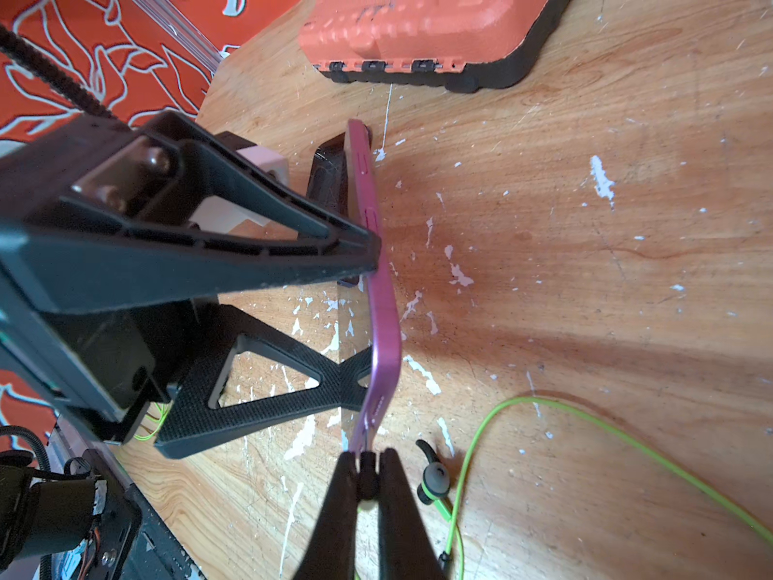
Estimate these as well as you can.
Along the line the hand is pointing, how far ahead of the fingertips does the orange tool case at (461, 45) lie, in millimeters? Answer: Roughly 198 millimeters ahead of the tips.
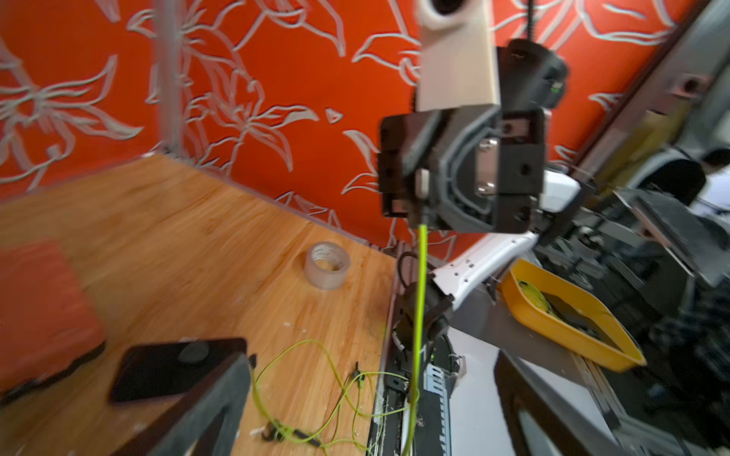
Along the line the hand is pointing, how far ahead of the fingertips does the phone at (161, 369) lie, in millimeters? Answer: Roughly 158 millimeters ahead of the tips.
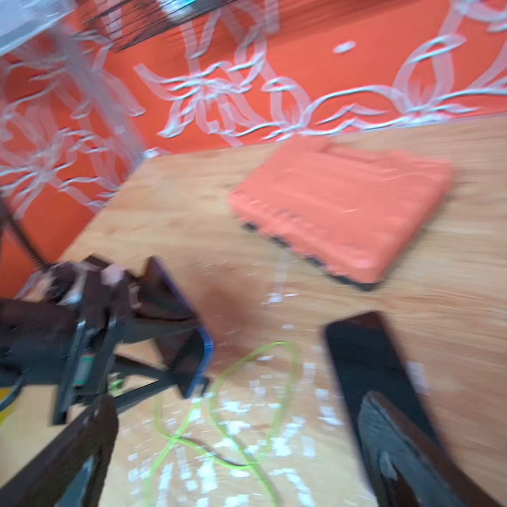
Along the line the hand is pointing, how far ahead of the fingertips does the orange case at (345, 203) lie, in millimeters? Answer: Roughly 290 millimeters ahead of the tips.
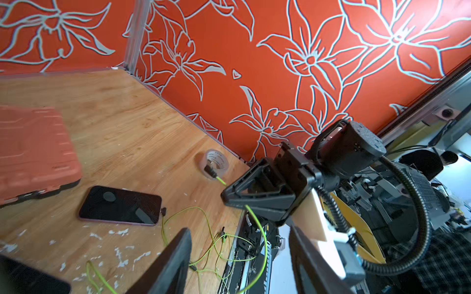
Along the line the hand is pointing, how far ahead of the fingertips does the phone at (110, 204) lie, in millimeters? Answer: Roughly 198 millimeters ahead of the tips.
